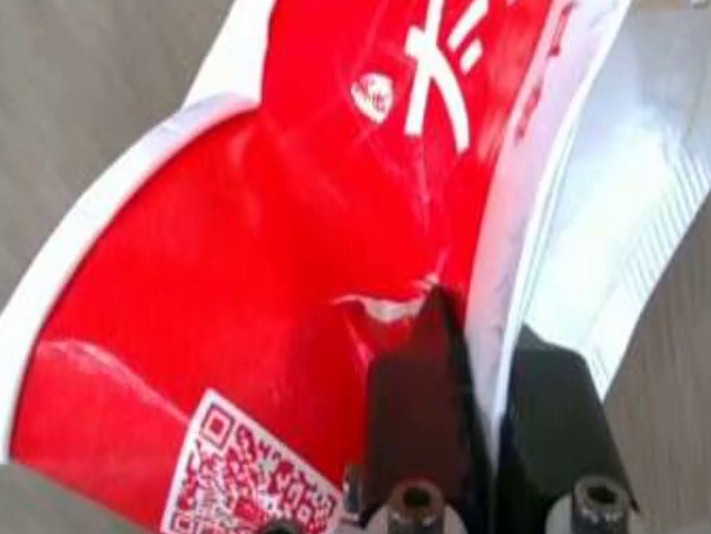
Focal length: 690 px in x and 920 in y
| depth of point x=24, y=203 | 27cm. |
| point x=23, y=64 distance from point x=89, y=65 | 3cm. |
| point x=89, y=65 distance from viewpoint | 28cm. |
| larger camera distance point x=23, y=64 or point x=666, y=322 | Point x=23, y=64. |
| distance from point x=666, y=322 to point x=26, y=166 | 23cm. |
